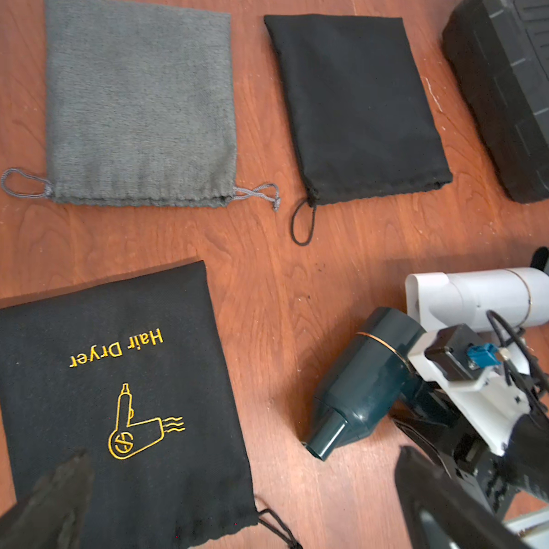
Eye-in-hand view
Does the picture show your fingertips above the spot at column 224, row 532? Yes.
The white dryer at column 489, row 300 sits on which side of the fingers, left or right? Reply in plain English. The lateral correction needed for the white dryer at column 489, row 300 is to the right.
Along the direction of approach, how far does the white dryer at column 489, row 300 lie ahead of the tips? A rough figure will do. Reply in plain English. The approach-axis offset between the TCP and the white dryer at column 489, row 300 is 0.22 meters.
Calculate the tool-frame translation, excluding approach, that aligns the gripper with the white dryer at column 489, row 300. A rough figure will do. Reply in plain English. To center the white dryer at column 489, row 300 on the tool axis, the gripper moves 0.26 meters to the right and 0.07 meters down.
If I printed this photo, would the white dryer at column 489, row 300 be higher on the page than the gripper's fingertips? Yes.
